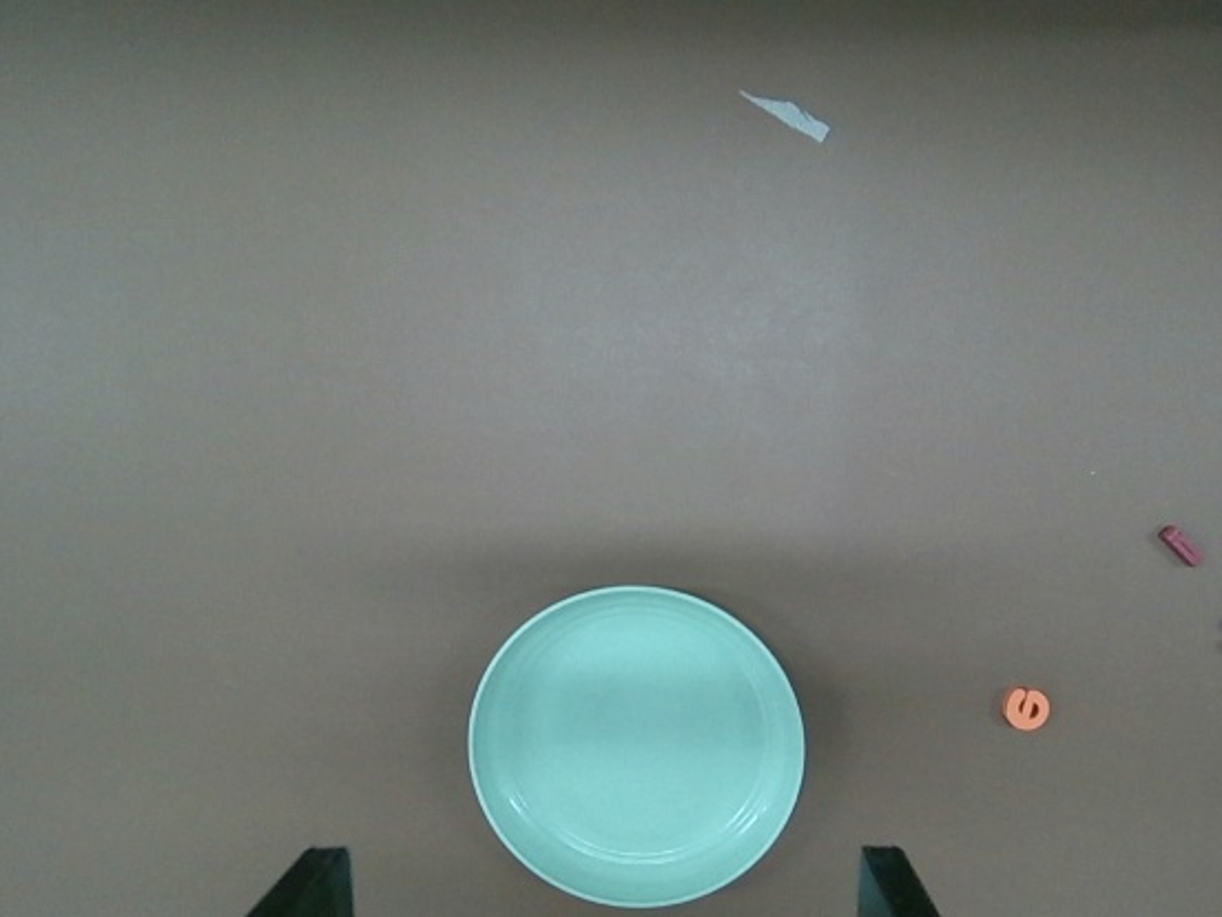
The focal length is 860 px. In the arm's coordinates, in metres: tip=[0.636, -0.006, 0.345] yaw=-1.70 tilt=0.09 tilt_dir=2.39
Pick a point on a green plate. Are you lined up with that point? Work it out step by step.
Green plate: pixel (638, 725)
Where the gripper would land: (674, 552)
Gap right in the image ≈ -0.024 m
Gap up in the image ≈ -0.105 m
Image right, in the arm's axes = (cos(yaw), sin(yaw)) = (cos(-1.70), sin(-1.70)) = (-0.129, -0.992)
Image up, in the arm's axes = (-sin(yaw), cos(yaw)) = (0.992, -0.129)
Move = gap right * image right + gap up * image up = -0.024 * (-0.129, -0.992) + (-0.105) * (0.992, -0.129) = (-0.101, 0.037) m
New position = tip + move = (0.636, -0.006) + (-0.101, 0.037) = (0.535, 0.031) m
Length of the move = sqrt((-0.101)^2 + 0.037^2) = 0.108 m
Lined up (within 0.02 m)? 0.108 >= 0.02, so no
